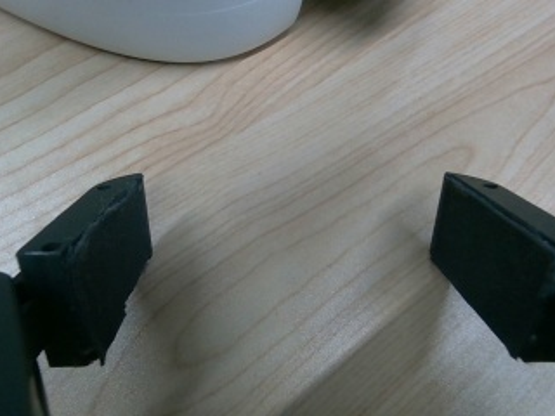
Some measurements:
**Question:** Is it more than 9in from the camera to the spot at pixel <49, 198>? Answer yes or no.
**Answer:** No.

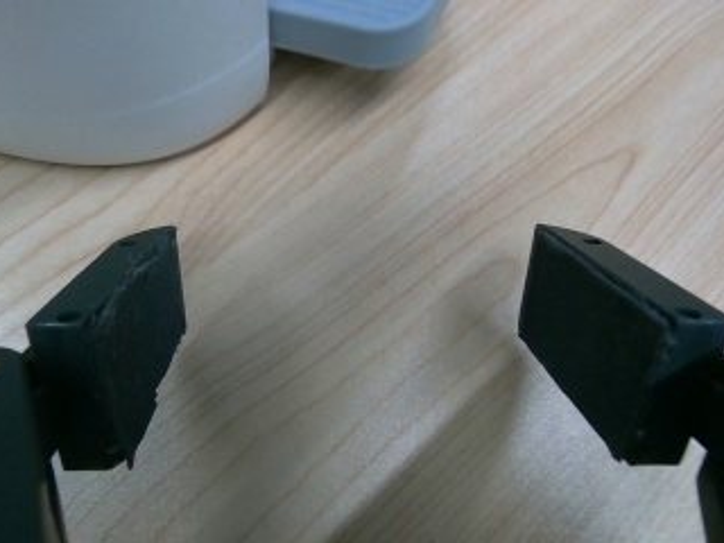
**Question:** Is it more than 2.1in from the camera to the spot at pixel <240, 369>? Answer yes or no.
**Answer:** Yes.

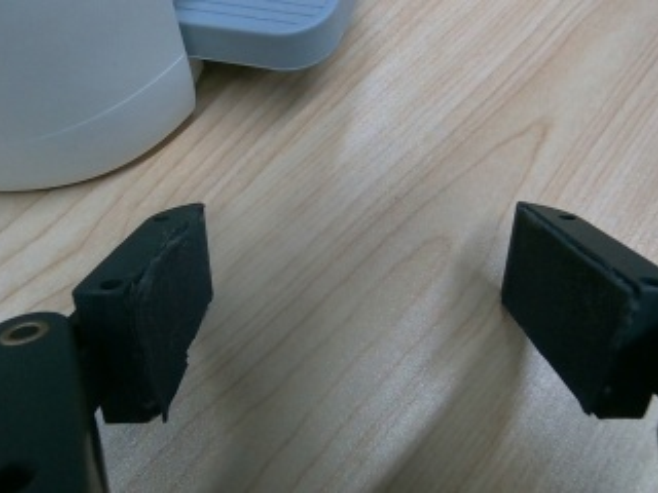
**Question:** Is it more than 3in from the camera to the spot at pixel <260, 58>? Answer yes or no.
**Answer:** Yes.

